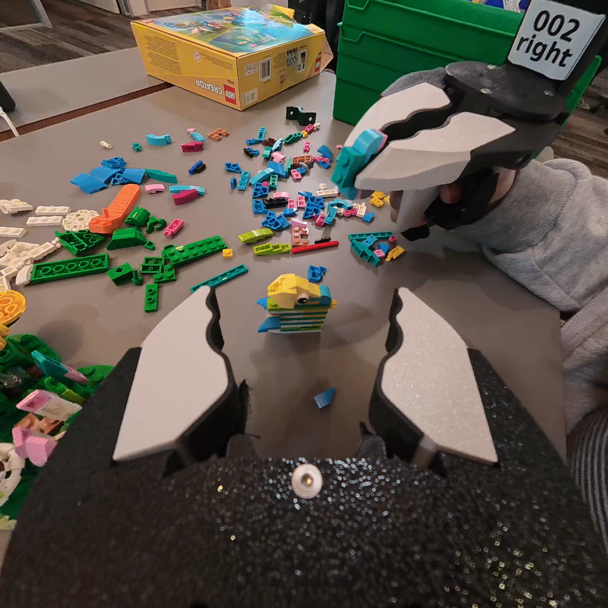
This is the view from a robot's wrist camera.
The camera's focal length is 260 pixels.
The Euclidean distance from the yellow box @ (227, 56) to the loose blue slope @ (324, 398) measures 0.441 m.
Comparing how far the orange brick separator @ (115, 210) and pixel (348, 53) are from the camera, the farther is pixel (348, 53).
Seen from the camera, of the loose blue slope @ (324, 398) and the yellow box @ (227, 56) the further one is the yellow box.
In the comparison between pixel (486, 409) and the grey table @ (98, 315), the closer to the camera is pixel (486, 409).
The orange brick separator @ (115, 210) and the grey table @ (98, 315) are 0.108 m apart.
